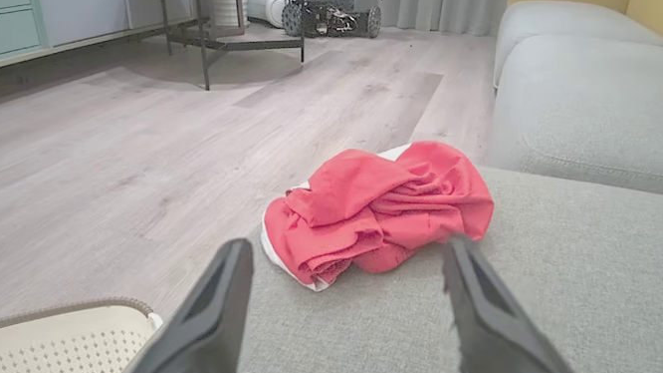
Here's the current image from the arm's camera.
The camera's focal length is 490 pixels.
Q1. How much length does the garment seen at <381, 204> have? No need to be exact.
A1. about 191 mm

